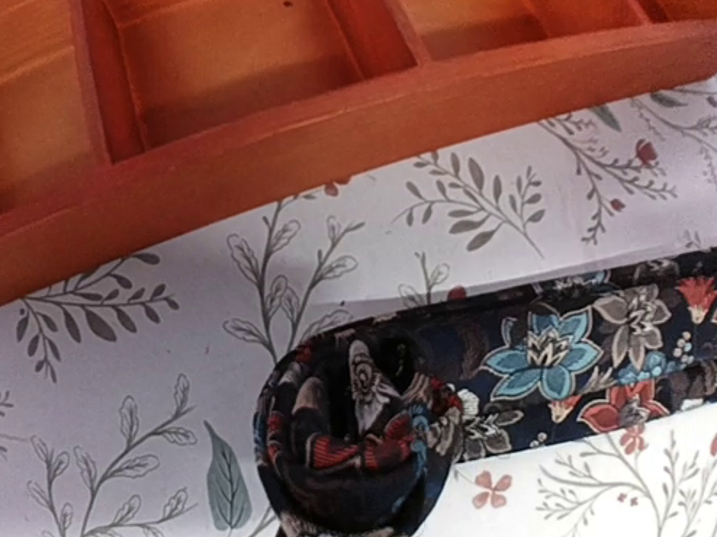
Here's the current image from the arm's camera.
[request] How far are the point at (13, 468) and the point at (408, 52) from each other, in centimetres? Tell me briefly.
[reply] Estimated: 18.0 cm.
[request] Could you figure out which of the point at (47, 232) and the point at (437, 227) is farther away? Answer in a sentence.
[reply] The point at (437, 227) is farther.
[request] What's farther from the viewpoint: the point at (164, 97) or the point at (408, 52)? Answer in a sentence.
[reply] That would be the point at (164, 97).
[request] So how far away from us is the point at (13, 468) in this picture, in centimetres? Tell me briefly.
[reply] About 13.2 cm.
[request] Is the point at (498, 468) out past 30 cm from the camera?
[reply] No.
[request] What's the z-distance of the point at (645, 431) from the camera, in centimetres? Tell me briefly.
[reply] About 15.5 cm.
